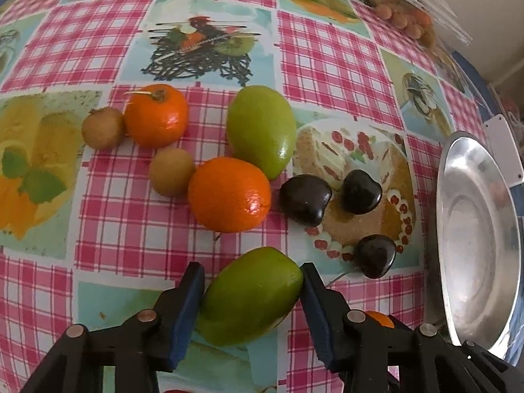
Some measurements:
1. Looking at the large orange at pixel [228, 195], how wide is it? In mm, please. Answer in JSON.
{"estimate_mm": 38}
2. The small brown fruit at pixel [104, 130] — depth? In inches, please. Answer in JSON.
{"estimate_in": 5}
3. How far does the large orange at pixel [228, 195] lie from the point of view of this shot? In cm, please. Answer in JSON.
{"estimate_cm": 11}
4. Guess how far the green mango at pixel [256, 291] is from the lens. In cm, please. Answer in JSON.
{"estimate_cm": 10}
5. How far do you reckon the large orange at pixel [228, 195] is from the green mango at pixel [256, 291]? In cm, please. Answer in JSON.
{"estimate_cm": 4}
